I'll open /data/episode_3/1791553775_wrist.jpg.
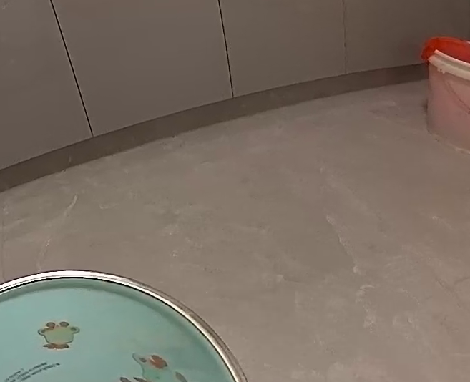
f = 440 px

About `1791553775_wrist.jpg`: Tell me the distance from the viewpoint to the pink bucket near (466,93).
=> About 104.9 cm.
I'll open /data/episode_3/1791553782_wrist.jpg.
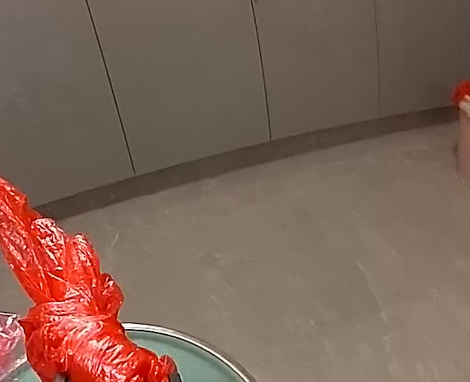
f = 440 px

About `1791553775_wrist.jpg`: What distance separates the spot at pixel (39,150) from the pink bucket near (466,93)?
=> About 113.7 cm.
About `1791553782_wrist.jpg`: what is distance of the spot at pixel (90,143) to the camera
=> About 109.8 cm.
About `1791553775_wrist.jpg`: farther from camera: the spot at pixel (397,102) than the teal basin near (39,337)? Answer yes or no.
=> Yes.
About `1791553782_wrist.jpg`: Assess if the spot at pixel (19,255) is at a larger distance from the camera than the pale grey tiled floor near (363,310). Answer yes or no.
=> No.
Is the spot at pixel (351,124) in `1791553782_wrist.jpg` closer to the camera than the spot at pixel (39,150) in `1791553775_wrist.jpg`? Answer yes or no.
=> No.
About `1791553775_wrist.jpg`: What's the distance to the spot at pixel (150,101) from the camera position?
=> About 114.4 cm.
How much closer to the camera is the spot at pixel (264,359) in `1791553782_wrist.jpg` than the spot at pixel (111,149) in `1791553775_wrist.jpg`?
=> 41.4 cm.
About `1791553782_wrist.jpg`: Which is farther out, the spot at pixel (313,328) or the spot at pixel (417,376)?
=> The spot at pixel (313,328).
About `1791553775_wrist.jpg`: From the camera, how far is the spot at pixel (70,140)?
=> About 109.6 cm.
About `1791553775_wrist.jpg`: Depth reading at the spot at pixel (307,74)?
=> About 131.7 cm.
